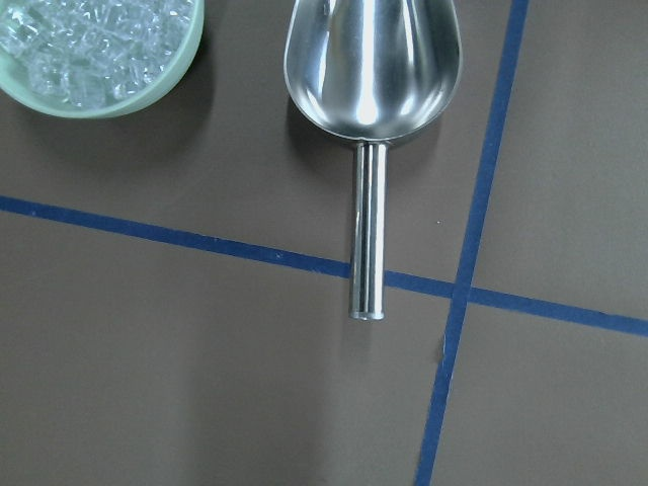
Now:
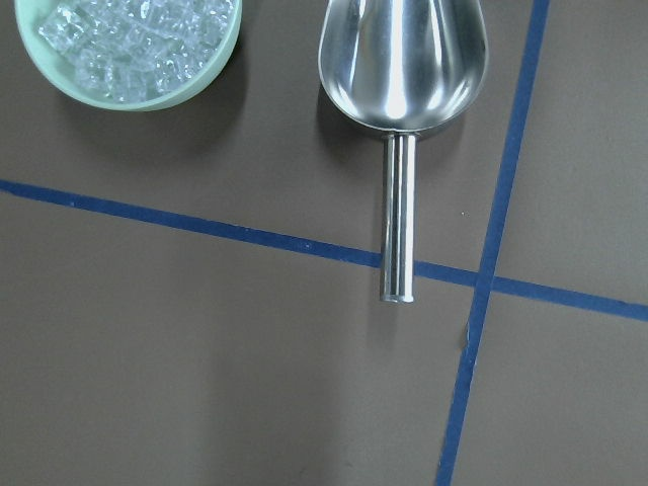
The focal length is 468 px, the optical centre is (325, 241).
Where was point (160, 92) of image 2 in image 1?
[118, 98]
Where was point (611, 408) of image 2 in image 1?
[590, 422]
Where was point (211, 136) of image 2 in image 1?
[176, 141]
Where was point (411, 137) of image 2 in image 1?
[381, 146]
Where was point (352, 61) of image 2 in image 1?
[322, 64]
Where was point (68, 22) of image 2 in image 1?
[21, 24]
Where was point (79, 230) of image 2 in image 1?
[41, 240]
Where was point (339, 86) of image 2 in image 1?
[307, 91]
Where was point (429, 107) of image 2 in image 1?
[401, 113]
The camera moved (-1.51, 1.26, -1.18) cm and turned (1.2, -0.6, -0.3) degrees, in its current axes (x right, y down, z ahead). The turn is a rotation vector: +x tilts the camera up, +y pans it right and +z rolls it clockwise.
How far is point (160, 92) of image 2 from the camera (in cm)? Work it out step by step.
Match in image 1: (118, 98)
Lens distortion: small
Corrected for the turn = (118, 98) rotated by (-1.2, 0.6, 0.3) degrees = (126, 108)
Shift in x = 126 - 160 = -34 px
Pixels from centre = 126 - 325 = -199 px
Depth = (focal length * move right - pixels from centre * move ahead) / shift = (468 * (-1.51) - (-199) * (-1.18)) / (-34) = (-706.68 - 234.82) / (-34) = -941.5 / (-34) = 27.7 cm
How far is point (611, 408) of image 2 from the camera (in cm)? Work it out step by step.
Match in image 1: (590, 422)
Lens distortion: small
Corrected for the turn = (590, 422) rotated by (-1.2, 0.6, 0.3) degrees = (598, 436)
Shift in y = 436 - 408 = 28 px
Pixels from centre = 436 - 241 = 195 px
Depth = (focal length * move down - pixels from centre * move ahead) / shift = (468 * 1.26 - 195 * (-1.18)) / 28 = (589.68 - (-230.1)) / 28 = 819.78 / 28 = 29.3 cm
